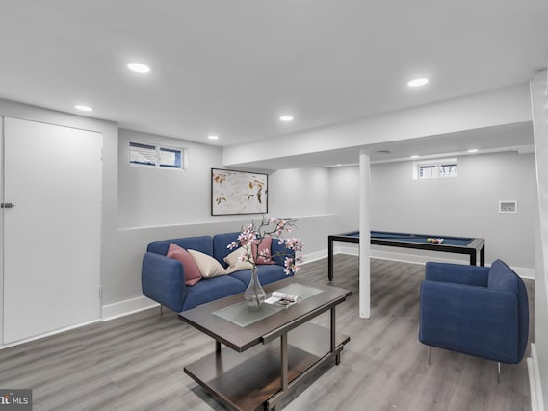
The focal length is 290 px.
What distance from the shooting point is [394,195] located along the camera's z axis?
676 cm

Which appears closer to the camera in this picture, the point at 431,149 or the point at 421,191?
the point at 431,149

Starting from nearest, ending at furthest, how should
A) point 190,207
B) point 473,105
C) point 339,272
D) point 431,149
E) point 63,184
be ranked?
point 473,105 < point 63,184 < point 431,149 < point 190,207 < point 339,272

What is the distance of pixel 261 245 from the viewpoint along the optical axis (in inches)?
179

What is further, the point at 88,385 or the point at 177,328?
the point at 177,328

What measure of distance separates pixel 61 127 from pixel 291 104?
255 cm

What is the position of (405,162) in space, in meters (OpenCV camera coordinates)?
(3.00, -0.99, 6.56)

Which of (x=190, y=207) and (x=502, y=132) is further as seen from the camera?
(x=190, y=207)

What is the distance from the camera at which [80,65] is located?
2107mm

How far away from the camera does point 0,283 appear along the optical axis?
280 centimetres

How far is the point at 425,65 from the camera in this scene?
2117 mm

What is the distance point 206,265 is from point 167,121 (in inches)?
73.3

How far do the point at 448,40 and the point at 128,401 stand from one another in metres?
3.23

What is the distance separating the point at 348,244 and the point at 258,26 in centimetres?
652

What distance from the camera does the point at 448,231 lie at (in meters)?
6.03

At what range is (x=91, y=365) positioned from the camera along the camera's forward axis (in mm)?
2530

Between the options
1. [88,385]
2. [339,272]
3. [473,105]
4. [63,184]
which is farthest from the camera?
[339,272]

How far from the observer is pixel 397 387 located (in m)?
2.21

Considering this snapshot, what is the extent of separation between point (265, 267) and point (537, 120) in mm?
3244

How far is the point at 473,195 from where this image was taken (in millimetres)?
5745

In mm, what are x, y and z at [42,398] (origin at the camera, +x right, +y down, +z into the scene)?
(-1693, 1411, 2106)

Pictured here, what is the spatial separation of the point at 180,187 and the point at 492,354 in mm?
4253

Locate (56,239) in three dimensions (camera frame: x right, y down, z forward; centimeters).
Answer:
(-237, 37, 314)
